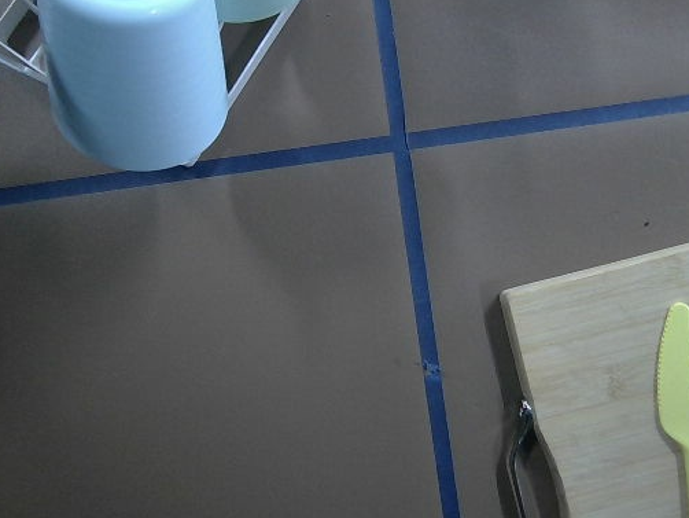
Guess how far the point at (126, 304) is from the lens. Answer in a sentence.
The depth is 37.1 centimetres.
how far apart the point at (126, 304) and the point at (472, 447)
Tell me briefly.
About 21.6 centimetres apart.
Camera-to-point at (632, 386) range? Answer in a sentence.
It's about 36.0 centimetres away.
